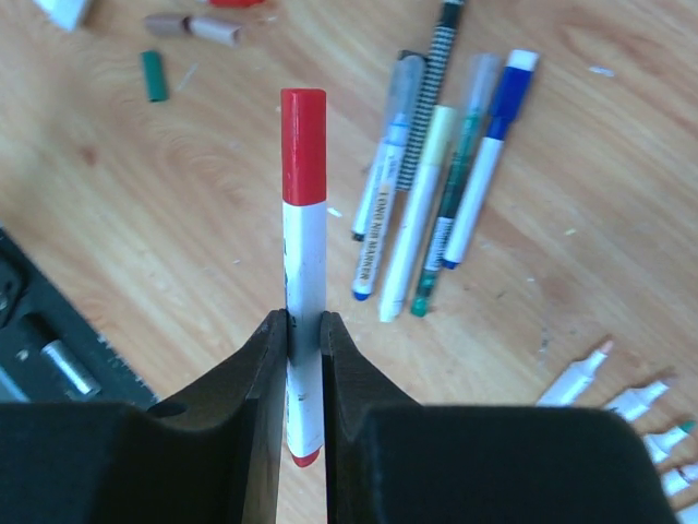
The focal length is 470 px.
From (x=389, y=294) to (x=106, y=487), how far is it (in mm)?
241

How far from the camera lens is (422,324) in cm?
27.8

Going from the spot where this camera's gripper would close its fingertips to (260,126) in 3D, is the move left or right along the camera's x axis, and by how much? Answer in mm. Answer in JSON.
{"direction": "left", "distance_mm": 41}

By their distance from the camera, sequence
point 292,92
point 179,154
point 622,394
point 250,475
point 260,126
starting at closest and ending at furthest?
point 250,475 → point 292,92 → point 622,394 → point 260,126 → point 179,154

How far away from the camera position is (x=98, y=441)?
3.2 cm

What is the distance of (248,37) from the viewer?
277 millimetres

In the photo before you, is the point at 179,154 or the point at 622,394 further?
the point at 179,154

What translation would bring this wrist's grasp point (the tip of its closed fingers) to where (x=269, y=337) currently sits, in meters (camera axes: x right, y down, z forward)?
(-0.006, 0.000, -0.034)

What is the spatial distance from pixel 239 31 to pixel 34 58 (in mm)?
181

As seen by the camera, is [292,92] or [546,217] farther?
[546,217]

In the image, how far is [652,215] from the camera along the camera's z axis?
0.229m

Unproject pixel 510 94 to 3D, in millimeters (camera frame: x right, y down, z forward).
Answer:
(78, -81, 229)

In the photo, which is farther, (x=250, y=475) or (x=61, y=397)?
(x=61, y=397)

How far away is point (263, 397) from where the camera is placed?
0.084 metres

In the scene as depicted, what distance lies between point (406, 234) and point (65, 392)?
0.329 metres

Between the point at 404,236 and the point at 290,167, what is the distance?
0.472 feet

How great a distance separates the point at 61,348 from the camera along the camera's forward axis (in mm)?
382

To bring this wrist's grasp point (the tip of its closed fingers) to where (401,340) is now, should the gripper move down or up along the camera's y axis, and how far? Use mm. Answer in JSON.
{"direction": "down", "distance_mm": 28}

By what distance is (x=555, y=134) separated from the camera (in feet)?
0.772

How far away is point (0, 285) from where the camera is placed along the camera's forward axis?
0.388m

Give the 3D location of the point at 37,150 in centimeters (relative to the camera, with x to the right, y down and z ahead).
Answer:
(-24.4, -8.8, 35.2)

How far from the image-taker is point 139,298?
1.140 ft

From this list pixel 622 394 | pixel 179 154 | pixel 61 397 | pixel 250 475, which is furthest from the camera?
pixel 61 397

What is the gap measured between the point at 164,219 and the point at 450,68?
0.697 ft

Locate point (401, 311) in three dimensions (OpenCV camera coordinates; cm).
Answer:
(3.1, 2.9, 28.1)

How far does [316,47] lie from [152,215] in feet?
0.538

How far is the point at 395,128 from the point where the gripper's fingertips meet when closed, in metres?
0.132
